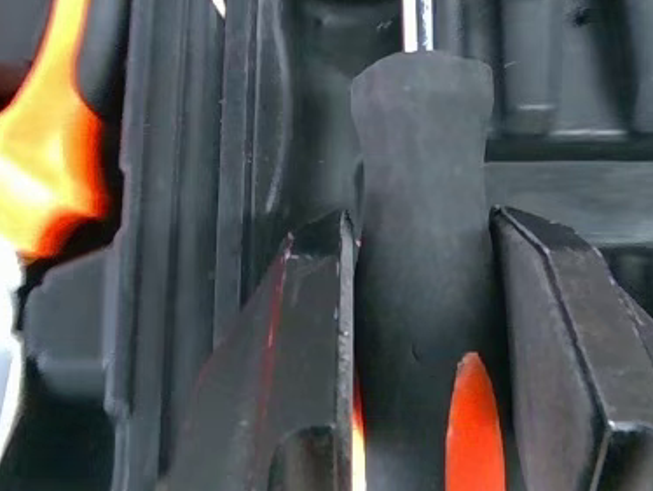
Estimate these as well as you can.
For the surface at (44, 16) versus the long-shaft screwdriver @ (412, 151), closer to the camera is the long-shaft screwdriver @ (412, 151).
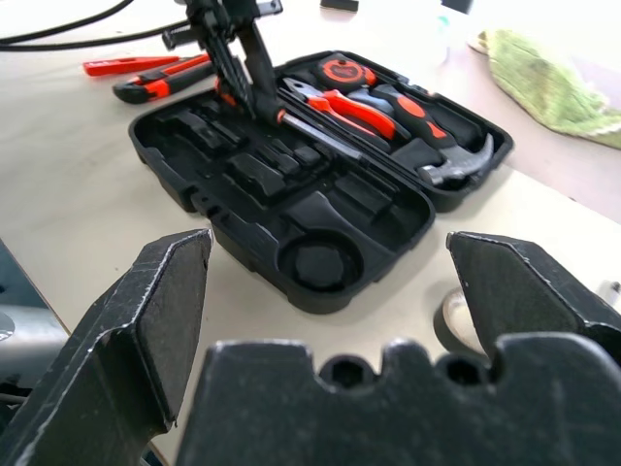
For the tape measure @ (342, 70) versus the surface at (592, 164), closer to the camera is the surface at (592, 164).
